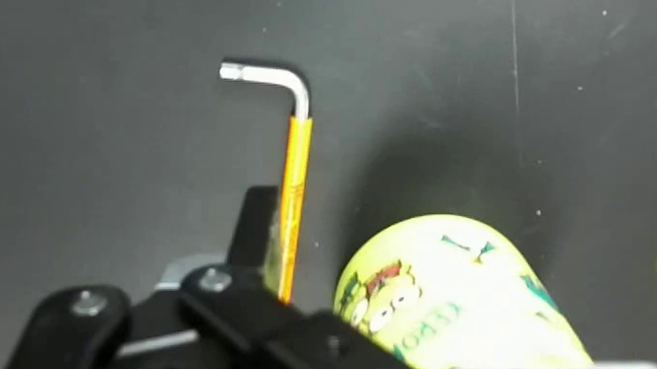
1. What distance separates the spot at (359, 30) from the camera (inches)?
10.1 inches
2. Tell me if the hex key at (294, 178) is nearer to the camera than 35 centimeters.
yes
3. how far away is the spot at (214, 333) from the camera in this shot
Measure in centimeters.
10.5 centimeters
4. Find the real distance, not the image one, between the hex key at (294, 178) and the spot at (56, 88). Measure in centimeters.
9.4 centimeters
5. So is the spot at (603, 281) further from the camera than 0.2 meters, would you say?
yes
